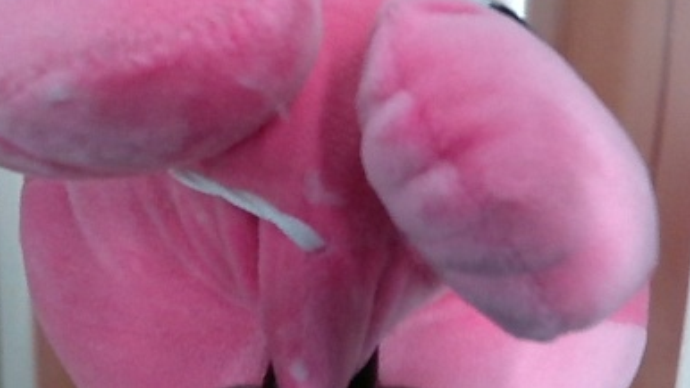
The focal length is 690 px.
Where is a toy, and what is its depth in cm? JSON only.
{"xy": [294, 167], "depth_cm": 13.5}
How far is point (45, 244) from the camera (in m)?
0.156
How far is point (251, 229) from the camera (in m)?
0.142
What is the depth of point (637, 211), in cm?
12.7
